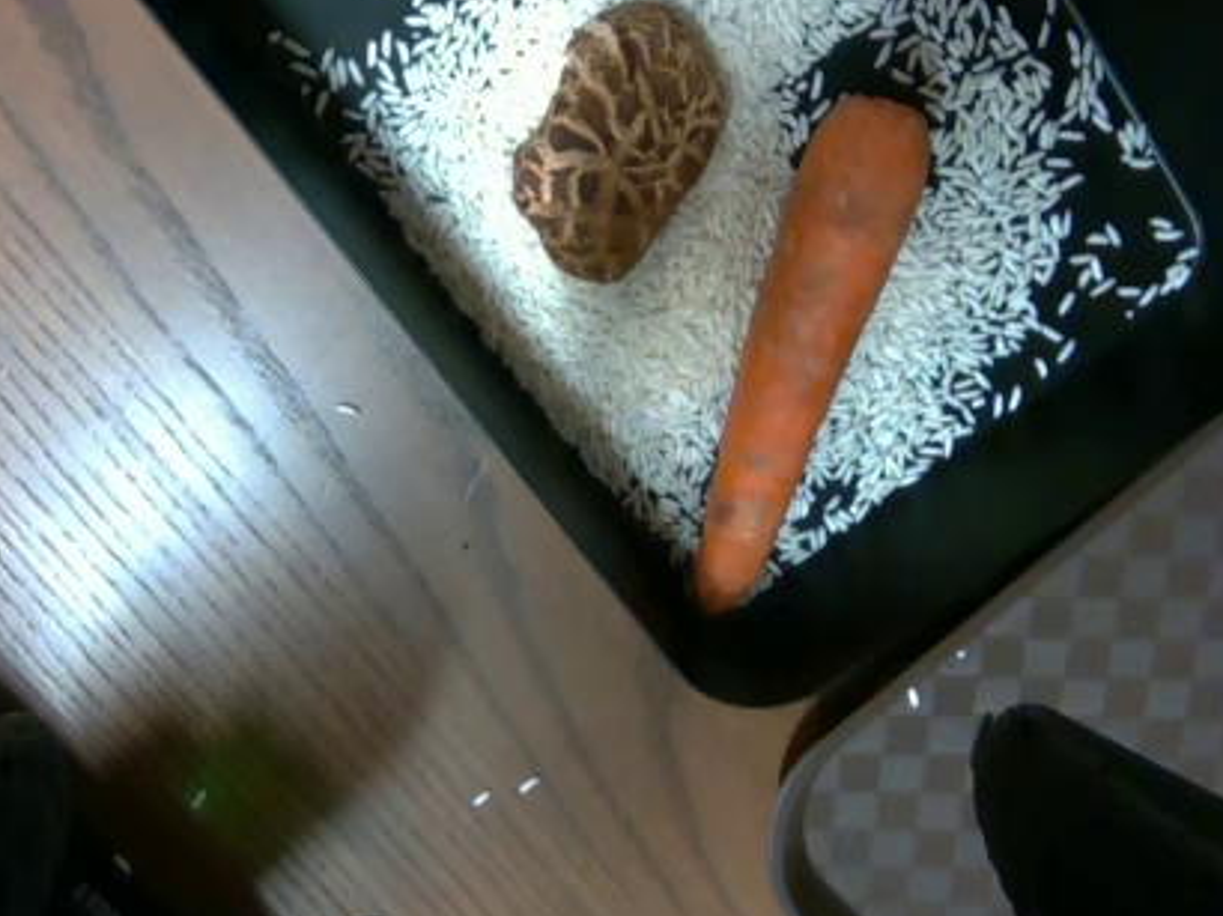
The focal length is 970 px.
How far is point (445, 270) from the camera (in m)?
0.251
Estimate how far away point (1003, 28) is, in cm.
24.0
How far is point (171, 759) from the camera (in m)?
0.285
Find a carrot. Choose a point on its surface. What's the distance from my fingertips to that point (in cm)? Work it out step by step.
Where the fingertips would meet: pixel (514, 763), depth ~ 9.5 cm
Carrot: pixel (863, 165), depth ~ 22.1 cm
Forward = object depth - fingertip depth = 22.1 - 9.5 = 12.6 cm
Right of the fingertips ~ 7.8 cm
Down from the fingertips ~ -9.2 cm
Straight-line distance = sqrt(forward**2 + right**2 + down**2) = sqrt(12.6**2 + 7.8**2 + (-9.2)**2) = 17.4 cm
